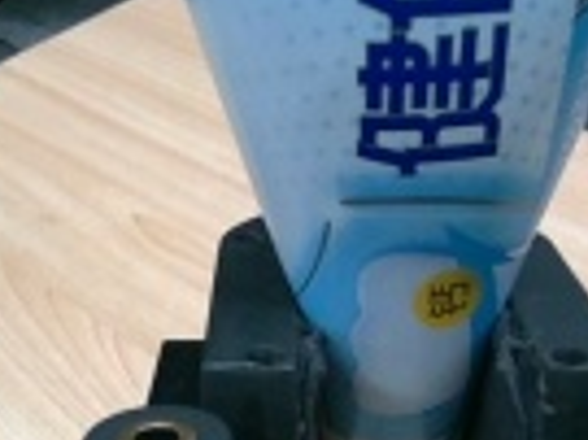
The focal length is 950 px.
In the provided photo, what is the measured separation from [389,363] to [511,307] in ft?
0.04

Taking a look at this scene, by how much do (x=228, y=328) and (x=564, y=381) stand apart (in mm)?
28

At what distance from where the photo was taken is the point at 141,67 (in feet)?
1.71

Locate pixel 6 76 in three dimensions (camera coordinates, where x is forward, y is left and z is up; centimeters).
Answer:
(51.8, 15.7, 7.8)

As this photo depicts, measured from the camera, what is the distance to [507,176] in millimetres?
70

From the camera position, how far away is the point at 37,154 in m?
0.46

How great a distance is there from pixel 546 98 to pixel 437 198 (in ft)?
0.04

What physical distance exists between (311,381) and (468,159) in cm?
2.5

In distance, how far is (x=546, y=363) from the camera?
2.97 inches

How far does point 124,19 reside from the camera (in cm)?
56.7

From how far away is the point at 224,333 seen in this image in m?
0.08

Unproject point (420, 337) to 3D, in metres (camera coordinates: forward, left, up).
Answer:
(0.081, -0.011, -0.010)

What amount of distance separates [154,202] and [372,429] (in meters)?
0.35

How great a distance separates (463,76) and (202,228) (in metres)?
0.35

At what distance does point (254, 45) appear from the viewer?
0.07 m

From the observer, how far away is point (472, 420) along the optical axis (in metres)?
0.09

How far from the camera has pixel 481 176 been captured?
0.230 feet

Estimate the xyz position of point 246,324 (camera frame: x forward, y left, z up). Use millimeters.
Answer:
(82, 4, -9)
